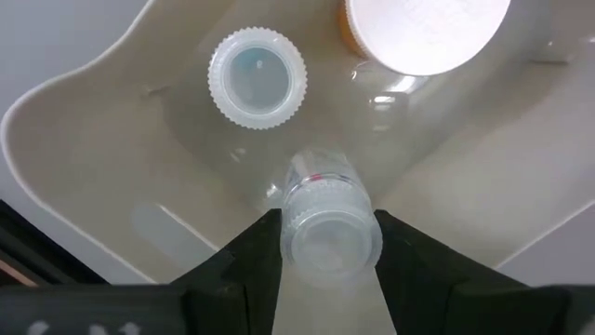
> Is the white cap at 257,69 narrower than 1 cm or not?
No
> To bring the small bottle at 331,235 over to the white cap at 257,69, does the robot need to move it down or up in the image?
up
